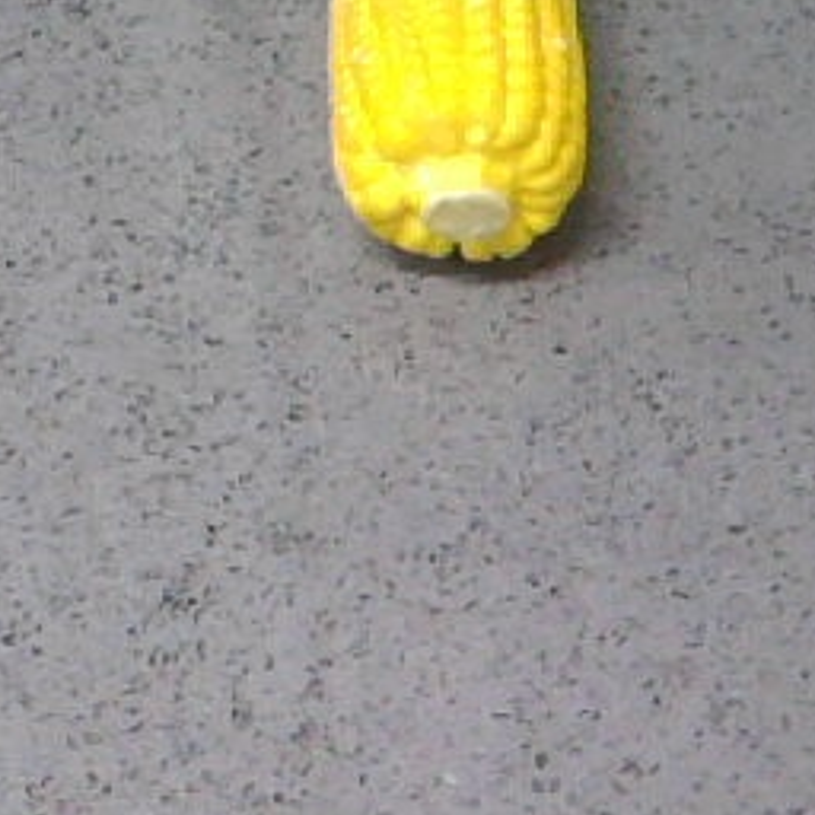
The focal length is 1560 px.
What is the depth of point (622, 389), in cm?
31.0
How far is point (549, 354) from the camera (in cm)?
31.5
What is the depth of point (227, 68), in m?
0.36
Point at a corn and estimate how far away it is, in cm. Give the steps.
Position in the image: (453, 1)
Opposite edges: (332, 47), (581, 47)
Apparent size = 581 - 332 = 249 px
True size: about 4.9 cm
Distance from the camera = focal length * true size / apparent size = 1560 * 4.9 / 249 = 30.7 cm
